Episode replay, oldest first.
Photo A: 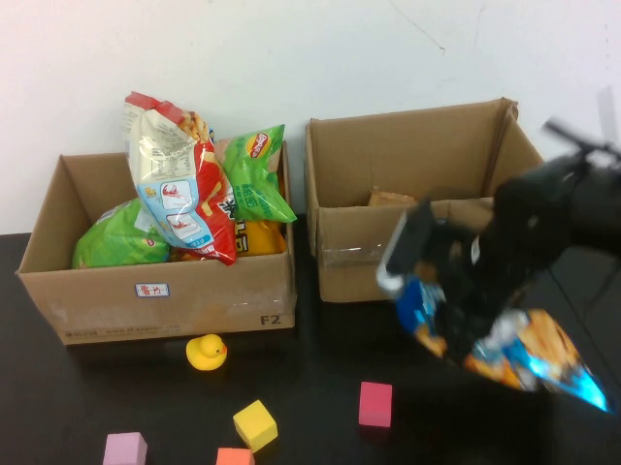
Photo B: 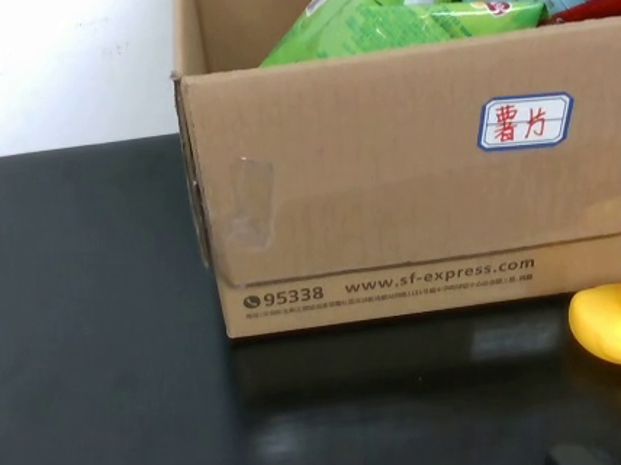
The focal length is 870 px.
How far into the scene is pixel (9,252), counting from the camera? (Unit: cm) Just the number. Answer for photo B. 51.7
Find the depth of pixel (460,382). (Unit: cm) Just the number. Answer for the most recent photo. 41.0
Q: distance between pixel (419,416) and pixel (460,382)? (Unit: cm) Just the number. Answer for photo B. 2.8
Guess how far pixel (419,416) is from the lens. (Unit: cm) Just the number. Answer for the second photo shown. 39.6
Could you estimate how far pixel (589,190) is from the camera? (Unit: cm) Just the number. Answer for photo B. 40.7
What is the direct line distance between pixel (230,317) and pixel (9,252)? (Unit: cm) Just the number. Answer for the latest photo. 16.9
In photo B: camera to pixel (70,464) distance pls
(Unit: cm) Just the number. 38.6
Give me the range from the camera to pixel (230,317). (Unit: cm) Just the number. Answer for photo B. 42.8
